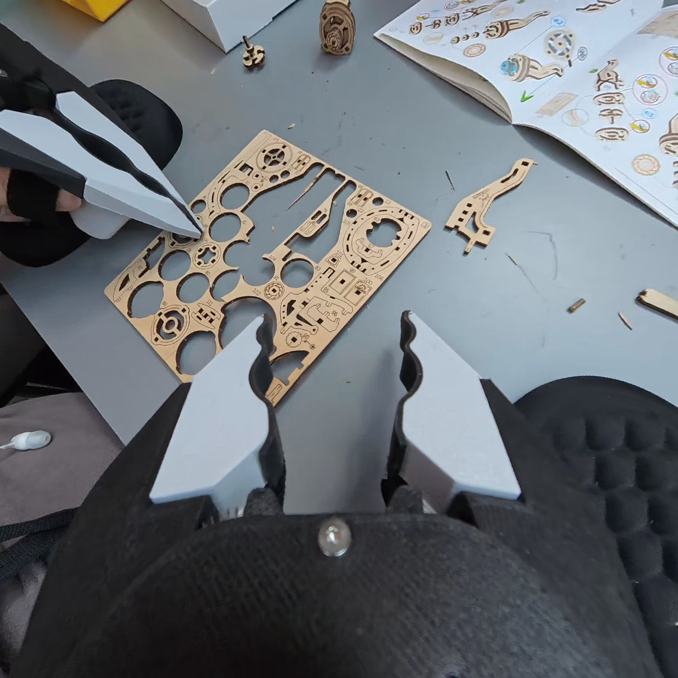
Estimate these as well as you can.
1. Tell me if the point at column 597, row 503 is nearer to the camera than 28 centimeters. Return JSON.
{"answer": true}
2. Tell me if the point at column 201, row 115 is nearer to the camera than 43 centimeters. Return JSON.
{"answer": true}
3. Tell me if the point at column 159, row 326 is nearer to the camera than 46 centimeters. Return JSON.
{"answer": true}
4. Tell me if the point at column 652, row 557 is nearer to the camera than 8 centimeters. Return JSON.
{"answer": false}
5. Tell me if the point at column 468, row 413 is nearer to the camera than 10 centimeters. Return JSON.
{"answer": true}
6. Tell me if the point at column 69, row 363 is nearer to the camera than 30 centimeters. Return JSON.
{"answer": true}
